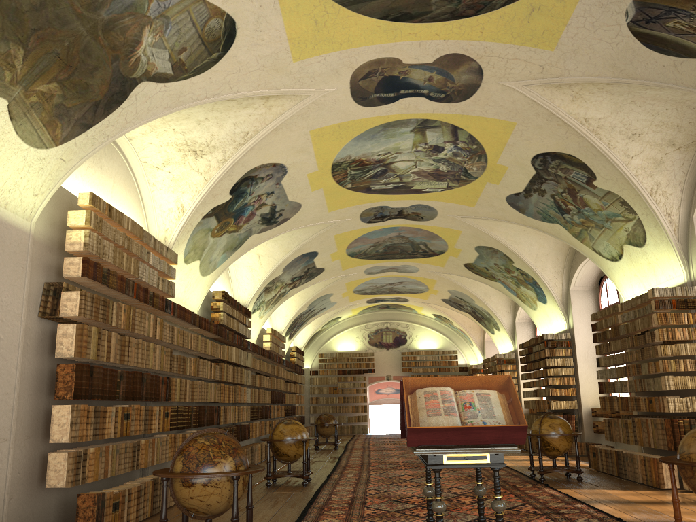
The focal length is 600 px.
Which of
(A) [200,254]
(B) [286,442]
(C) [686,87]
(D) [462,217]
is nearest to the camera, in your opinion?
(C) [686,87]

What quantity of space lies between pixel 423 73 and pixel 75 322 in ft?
23.7

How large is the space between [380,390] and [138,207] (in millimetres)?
28076

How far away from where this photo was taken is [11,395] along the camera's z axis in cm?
760

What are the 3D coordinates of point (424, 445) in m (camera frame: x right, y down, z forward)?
(0.81, 1.83, 6.40)

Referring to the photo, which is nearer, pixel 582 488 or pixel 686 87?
pixel 686 87

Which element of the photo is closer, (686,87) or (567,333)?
(686,87)

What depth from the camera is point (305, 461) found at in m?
13.0

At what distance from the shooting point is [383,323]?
37800 mm

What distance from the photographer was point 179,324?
532 inches

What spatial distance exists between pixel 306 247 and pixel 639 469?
11.8m

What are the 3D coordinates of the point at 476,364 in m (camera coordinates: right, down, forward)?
(7.87, 5.63, 37.04)

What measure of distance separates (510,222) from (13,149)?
13435 mm

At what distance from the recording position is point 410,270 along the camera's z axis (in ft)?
87.5

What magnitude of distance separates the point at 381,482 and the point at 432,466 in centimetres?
701

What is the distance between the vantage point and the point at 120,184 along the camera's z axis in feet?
37.3

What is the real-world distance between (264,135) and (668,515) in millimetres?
9362

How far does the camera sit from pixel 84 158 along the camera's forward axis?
28.4 feet

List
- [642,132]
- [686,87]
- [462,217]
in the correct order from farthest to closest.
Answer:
1. [462,217]
2. [642,132]
3. [686,87]

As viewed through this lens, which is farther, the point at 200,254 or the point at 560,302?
the point at 560,302

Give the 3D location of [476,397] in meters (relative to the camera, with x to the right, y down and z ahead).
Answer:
(1.42, 1.37, 6.63)

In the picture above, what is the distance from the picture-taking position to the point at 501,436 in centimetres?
631

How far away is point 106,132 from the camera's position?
8747 mm
